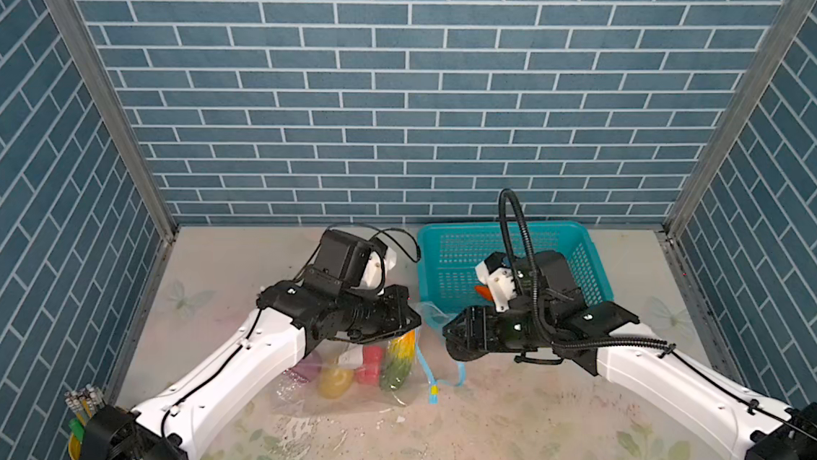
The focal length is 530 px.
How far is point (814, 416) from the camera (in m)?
0.46
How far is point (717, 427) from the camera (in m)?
0.49
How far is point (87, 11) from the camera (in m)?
0.89
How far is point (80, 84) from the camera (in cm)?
94.8
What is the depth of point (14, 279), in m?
0.77
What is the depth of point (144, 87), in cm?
99.5
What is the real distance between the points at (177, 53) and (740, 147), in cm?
107.9
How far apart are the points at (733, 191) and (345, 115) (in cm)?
79.1
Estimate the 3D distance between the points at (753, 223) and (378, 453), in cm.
81.4
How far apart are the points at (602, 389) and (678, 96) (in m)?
0.58
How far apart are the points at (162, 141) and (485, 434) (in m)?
0.86
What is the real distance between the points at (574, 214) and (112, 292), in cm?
101.6
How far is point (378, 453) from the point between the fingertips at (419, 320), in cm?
25.2
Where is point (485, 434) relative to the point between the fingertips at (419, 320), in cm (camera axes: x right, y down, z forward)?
11.8, 20.6, 10.8
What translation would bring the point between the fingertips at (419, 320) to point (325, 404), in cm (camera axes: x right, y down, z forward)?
-16.4, 16.0, 12.8
